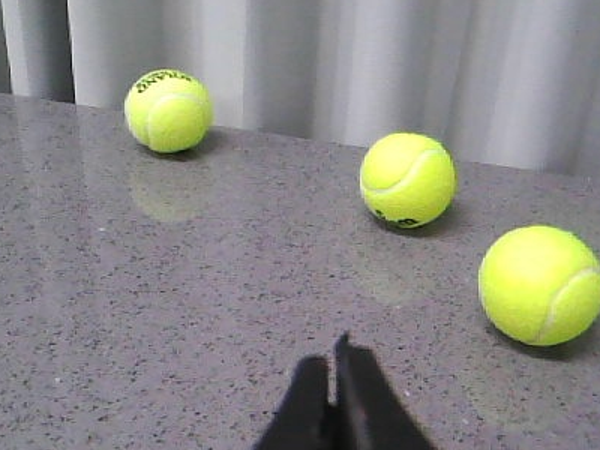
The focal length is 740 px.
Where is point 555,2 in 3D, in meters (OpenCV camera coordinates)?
(0.199, -0.173, 0.567)

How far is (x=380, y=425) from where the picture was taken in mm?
89

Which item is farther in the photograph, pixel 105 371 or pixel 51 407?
pixel 105 371

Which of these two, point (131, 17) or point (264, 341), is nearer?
point (264, 341)

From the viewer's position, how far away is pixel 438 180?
0.50 metres

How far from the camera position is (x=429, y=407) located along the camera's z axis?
0.37 m

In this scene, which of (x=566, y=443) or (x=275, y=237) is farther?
(x=275, y=237)

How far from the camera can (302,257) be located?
487 mm

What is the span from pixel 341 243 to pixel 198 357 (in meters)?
0.15

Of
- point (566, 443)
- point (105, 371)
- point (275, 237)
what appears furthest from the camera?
point (275, 237)

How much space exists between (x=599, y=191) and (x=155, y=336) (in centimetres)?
38.8

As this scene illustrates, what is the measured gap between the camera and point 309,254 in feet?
1.61

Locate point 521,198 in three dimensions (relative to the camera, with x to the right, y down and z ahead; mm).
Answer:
(176, -21, 582)

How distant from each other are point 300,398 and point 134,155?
20.84 inches

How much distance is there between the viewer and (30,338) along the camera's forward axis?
402 mm

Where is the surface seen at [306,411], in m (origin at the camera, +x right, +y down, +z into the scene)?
(0.001, 0.023, 0.094)

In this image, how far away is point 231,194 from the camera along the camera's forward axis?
558 millimetres

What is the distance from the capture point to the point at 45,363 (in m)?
0.39

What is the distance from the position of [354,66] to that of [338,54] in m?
0.02

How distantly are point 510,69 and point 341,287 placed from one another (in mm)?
274

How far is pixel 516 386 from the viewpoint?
0.39 m

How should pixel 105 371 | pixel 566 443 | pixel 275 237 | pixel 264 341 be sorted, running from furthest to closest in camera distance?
pixel 275 237 → pixel 264 341 → pixel 105 371 → pixel 566 443

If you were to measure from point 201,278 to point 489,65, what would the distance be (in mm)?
323
